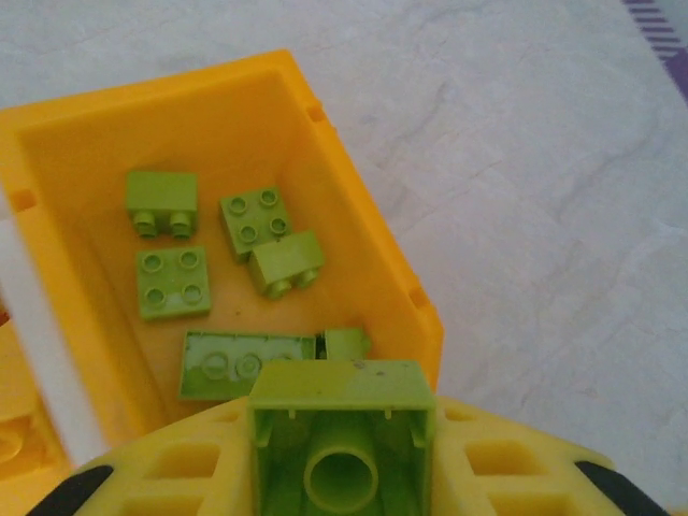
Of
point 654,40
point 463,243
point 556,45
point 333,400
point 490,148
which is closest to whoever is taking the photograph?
point 333,400

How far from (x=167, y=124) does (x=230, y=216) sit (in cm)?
5.4

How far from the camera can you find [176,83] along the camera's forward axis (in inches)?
6.53

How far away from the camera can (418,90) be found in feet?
0.982

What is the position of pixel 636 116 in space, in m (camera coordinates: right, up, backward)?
(0.258, 0.123, -0.360)

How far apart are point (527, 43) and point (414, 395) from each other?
1.201 ft

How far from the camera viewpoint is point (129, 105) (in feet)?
0.519

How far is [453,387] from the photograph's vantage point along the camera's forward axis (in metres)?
0.248

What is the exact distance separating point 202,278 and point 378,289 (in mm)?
84

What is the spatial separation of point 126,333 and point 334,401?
5.56 inches

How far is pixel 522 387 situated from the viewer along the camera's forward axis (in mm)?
260

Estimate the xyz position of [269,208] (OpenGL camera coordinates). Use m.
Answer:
(-0.036, 0.027, -0.219)

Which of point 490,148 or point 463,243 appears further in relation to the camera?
point 490,148

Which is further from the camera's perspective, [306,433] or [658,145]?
[658,145]

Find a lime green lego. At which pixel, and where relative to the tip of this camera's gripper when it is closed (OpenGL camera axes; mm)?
(342, 429), offset (0, 4, 17)

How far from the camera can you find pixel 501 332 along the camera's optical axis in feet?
0.874

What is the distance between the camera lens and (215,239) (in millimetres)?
227

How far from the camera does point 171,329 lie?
0.208m
